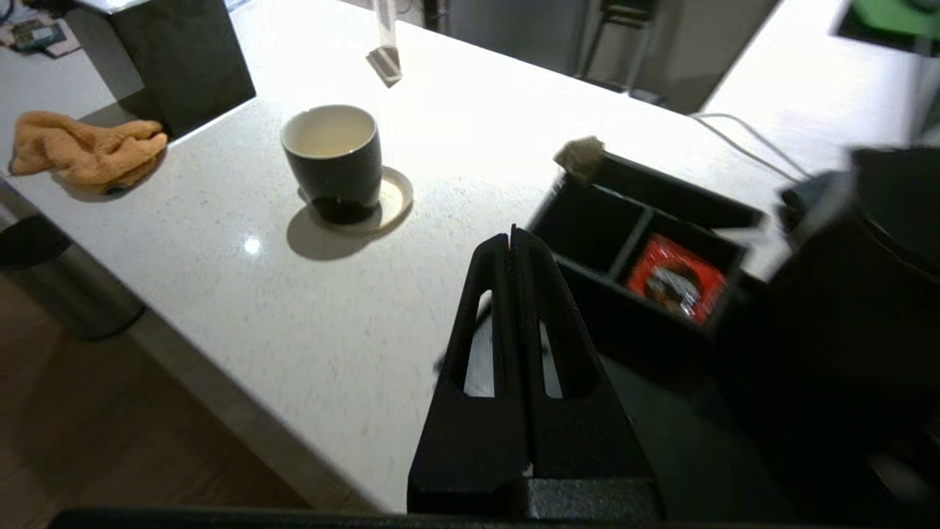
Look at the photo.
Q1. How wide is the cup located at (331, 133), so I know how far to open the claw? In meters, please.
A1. approx. 0.082 meters

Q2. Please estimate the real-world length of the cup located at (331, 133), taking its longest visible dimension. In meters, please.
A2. approx. 0.119 meters

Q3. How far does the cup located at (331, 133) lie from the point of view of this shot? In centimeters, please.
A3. approx. 47.6 centimeters

